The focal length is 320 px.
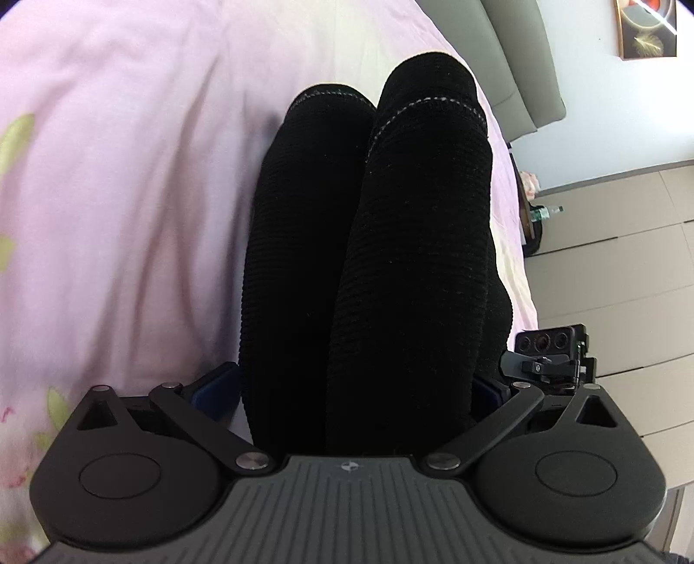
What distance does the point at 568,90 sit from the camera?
1.103 meters

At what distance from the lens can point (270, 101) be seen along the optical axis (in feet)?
0.617

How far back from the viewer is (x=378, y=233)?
87 millimetres

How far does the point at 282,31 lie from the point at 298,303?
255 millimetres

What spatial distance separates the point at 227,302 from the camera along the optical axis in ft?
0.492

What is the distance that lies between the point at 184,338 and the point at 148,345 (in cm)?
1.9

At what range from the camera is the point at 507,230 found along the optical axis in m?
0.881

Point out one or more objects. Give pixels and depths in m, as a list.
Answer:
- grey headboard [520,57]: 0.847 m
- black pants [381,243]: 0.085 m

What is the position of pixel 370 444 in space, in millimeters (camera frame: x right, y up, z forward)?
(5, -42, 81)

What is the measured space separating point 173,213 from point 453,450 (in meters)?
0.144

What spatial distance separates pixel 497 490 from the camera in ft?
0.156

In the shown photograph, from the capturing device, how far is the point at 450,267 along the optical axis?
0.268 ft

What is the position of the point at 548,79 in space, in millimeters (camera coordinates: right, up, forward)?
(832, 898, 927)

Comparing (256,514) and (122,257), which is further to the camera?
(122,257)

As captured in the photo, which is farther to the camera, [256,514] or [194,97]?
[194,97]

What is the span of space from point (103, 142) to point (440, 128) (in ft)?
0.446

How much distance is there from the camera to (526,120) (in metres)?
1.139

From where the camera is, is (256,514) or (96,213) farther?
(96,213)
